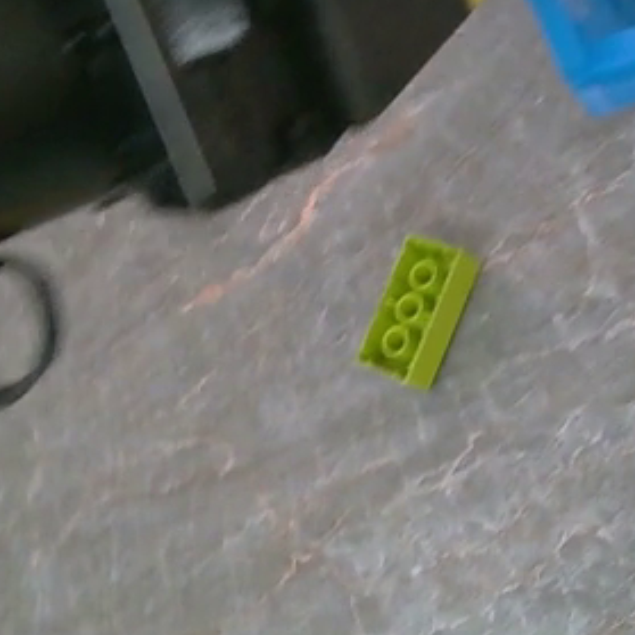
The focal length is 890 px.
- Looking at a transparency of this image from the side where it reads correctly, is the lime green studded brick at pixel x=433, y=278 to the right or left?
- Right.
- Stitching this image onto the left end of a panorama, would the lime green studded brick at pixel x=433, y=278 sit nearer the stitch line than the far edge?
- Yes.
